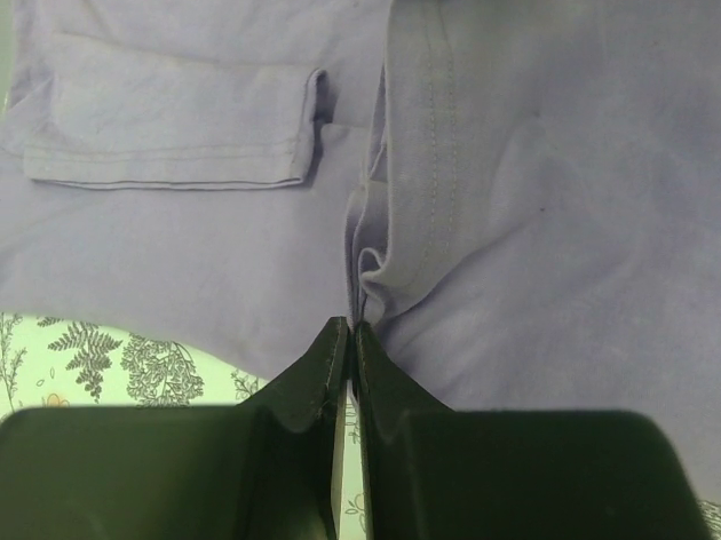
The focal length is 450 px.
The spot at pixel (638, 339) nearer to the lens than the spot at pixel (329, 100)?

Yes

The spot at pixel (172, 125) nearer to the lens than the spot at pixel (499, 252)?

No

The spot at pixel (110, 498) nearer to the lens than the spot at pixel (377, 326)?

Yes

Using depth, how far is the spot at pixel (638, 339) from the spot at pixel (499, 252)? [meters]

0.055 m

